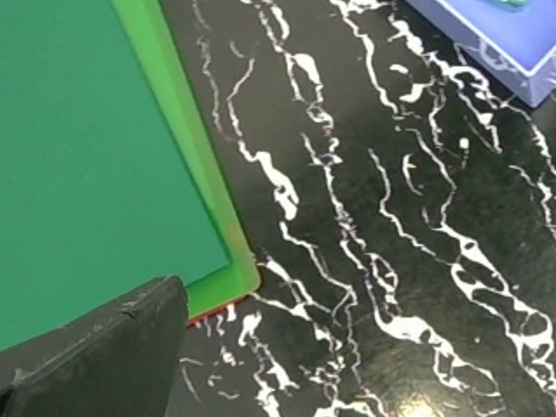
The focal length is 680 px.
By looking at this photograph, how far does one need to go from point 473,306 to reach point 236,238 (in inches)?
6.37

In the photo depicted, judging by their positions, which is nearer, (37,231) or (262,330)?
(262,330)

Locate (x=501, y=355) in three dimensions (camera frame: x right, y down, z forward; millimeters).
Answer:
(133, 88, 392)

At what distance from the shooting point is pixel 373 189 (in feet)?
1.44

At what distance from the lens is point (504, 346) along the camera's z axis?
1.288ft

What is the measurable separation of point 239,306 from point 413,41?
0.691ft

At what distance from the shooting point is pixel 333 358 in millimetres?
429

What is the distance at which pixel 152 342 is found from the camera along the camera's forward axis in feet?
0.43

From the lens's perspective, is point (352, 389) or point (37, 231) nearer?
point (352, 389)

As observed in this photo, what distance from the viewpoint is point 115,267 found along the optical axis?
0.47 meters

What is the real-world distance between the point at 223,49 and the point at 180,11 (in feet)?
0.16

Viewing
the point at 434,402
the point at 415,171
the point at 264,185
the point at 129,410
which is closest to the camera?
the point at 129,410

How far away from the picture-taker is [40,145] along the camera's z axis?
499mm

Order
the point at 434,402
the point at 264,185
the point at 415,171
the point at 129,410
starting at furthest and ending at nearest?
the point at 264,185 → the point at 415,171 → the point at 434,402 → the point at 129,410

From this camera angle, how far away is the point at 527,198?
402 mm

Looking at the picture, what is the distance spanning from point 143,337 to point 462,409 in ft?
1.03

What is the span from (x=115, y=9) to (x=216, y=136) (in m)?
0.13

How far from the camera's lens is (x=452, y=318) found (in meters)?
0.41

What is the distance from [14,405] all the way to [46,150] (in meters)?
0.43

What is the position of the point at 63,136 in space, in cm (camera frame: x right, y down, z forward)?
(-14.6, -5.0, 49.8)

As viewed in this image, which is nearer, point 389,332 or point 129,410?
point 129,410

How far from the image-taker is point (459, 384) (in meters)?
0.40

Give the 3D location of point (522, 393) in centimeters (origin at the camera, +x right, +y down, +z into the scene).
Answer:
(14.3, 11.0, 38.5)
